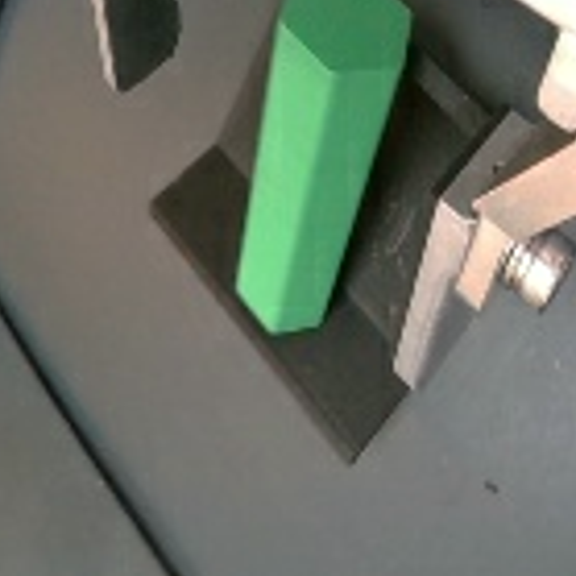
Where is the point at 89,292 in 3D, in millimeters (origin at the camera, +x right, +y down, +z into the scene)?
(-109, 2, 347)

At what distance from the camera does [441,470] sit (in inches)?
10.58

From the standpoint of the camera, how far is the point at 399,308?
26.5 cm

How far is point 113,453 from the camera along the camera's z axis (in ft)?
1.141

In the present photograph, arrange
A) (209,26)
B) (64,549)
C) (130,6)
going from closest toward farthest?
(130,6) → (209,26) → (64,549)

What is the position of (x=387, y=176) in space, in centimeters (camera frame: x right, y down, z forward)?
(3.9, -3.3, 26.3)

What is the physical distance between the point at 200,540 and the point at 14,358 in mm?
137

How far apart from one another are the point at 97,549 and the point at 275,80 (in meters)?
0.220

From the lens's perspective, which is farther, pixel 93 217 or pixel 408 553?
pixel 93 217

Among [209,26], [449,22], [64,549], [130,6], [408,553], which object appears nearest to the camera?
[130,6]

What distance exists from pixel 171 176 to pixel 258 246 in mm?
98

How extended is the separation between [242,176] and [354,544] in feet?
0.437

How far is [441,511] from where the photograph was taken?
0.885 ft

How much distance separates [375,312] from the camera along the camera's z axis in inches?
10.62

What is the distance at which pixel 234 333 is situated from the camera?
1.010ft

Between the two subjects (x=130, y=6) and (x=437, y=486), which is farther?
(x=437, y=486)

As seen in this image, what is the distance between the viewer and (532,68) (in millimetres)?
244

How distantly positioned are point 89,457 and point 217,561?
0.085 meters

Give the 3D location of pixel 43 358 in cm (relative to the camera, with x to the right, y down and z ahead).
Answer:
(-14.3, 3.1, 36.7)

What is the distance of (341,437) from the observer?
0.247 metres

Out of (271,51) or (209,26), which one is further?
(209,26)

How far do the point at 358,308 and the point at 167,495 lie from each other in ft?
0.437

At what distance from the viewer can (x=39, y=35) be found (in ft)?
1.145
